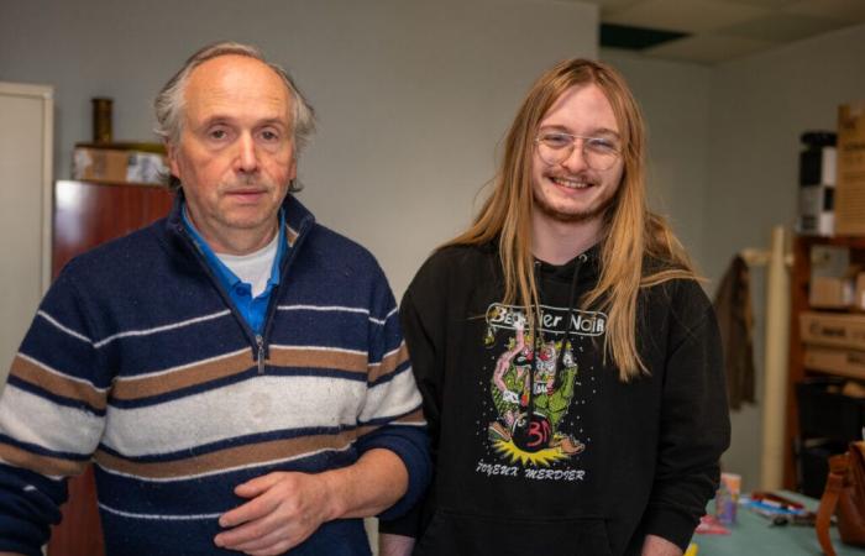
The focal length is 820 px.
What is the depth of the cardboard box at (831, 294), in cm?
399.0
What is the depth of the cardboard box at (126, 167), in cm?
305.7
